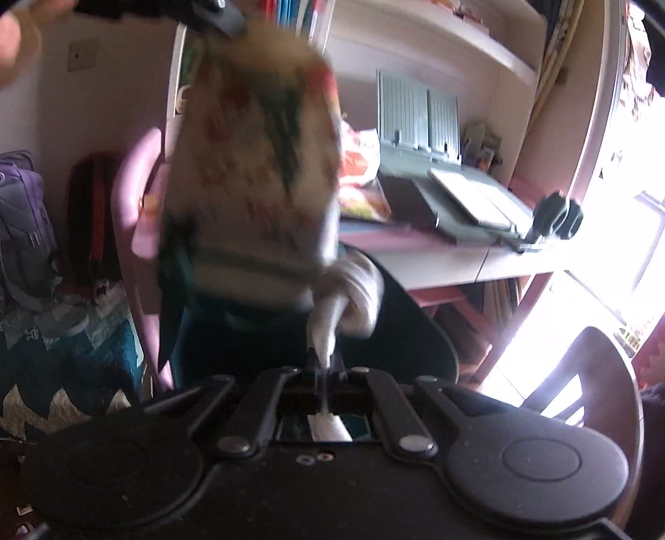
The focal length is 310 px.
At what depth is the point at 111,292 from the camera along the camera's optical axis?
27.62 inches

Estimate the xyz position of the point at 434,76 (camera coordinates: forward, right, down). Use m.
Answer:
(0.804, 0.359, -0.675)

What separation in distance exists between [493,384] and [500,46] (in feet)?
4.287

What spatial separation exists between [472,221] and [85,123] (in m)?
0.933

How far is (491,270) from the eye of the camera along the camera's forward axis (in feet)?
1.834

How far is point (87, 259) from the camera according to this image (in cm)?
64.5

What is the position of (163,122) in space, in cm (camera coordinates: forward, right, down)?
(50.8, -32.8, -32.7)

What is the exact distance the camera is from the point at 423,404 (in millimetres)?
76

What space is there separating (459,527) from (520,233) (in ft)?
2.056

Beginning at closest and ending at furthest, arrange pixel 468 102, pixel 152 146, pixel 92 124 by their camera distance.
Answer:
pixel 152 146 → pixel 92 124 → pixel 468 102

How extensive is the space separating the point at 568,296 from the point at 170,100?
2.869m

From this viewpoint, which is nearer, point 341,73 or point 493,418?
point 493,418

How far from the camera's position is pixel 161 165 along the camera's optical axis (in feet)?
1.720

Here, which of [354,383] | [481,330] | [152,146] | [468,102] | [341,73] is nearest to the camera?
[354,383]

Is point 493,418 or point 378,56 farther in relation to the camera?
point 378,56

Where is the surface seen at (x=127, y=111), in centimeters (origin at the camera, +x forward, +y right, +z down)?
(58.3, -50.2, -43.8)

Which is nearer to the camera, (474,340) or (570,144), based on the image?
(570,144)

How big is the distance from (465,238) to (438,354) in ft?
0.852

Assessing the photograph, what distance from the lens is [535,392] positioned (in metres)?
0.384

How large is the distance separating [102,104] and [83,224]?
321mm

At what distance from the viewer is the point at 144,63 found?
53.0cm

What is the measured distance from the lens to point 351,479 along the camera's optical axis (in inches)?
1.89

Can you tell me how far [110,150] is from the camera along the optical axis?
605 millimetres
